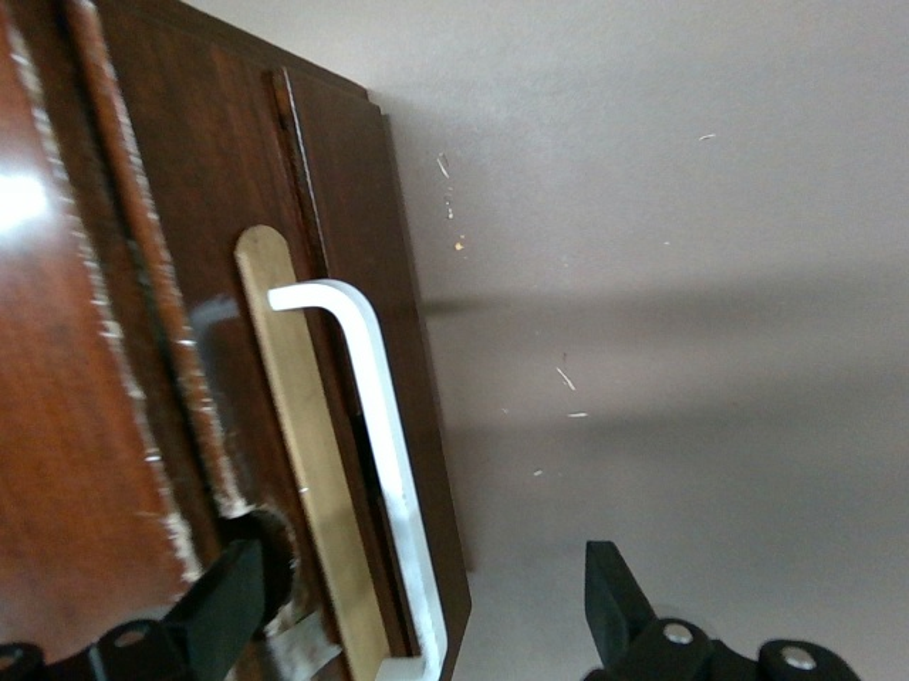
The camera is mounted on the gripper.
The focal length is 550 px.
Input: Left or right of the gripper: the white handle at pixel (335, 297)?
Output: left
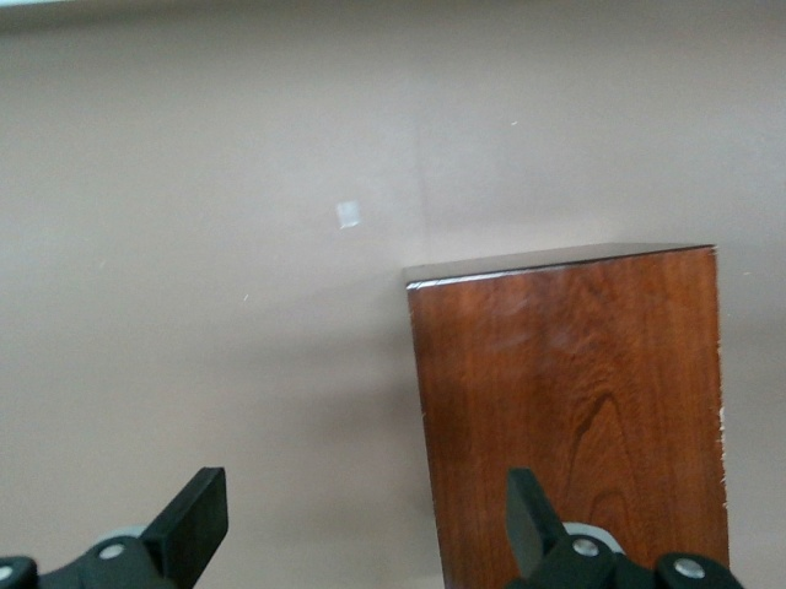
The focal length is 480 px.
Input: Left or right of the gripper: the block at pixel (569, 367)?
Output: right
